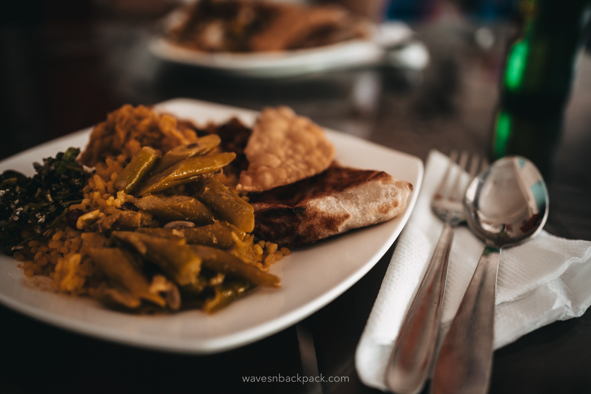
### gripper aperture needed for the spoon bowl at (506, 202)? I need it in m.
0.048 metres

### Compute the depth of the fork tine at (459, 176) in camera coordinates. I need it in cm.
35.2 centimetres

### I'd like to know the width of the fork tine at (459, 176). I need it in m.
0.004 metres

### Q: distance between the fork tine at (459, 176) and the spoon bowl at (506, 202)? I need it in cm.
4.2 centimetres

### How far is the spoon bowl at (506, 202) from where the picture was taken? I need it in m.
0.318 metres

